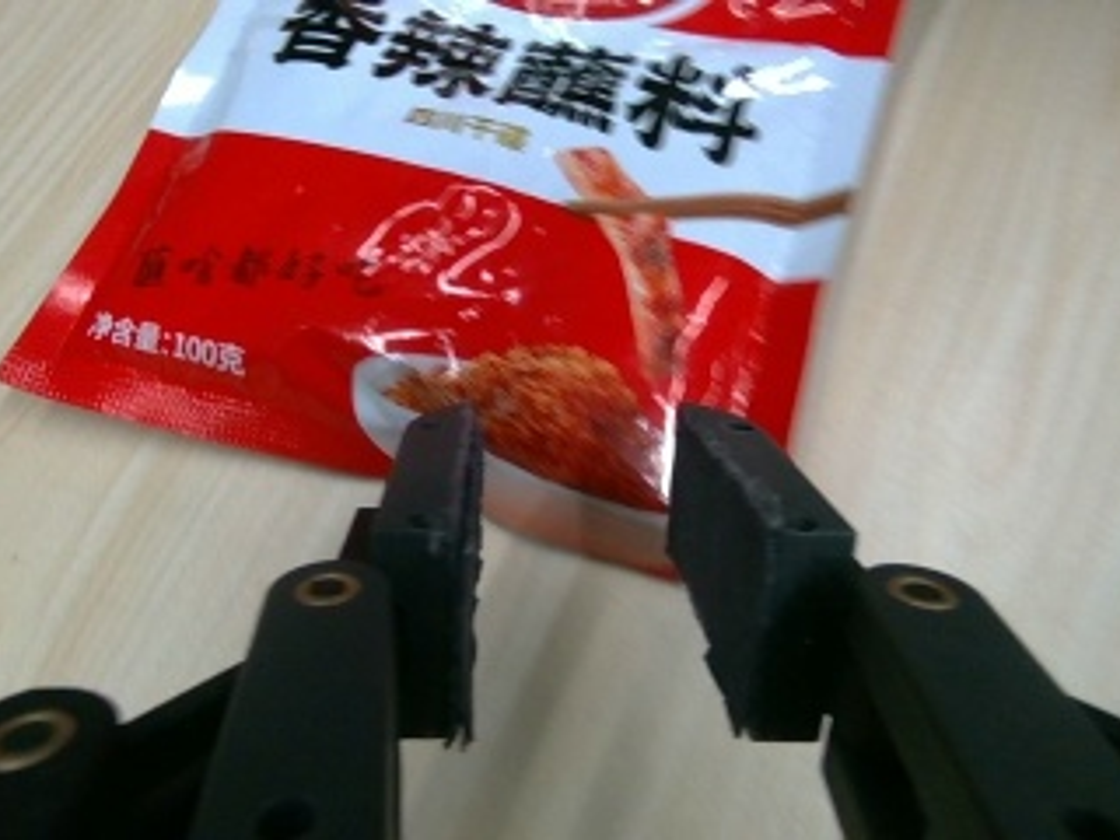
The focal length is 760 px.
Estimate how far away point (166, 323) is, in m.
0.153
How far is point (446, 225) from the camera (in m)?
0.154
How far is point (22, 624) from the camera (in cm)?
15.0
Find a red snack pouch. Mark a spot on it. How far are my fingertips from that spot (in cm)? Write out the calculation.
Where the fingertips would meet: pixel (576, 470), depth ≈ 11.4 cm
Red snack pouch: pixel (481, 201), depth ≈ 15.5 cm
Forward = object depth - fingertip depth = 15.5 - 11.4 = 4.1 cm
Right of the fingertips ≈ -1.6 cm
Down from the fingertips ≈ -5.2 cm
Total distance = sqrt(forward^2 + right^2 + down^2) = sqrt(4.1^2 + (-1.6)^2 + (-5.2)^2) = 6.8 cm
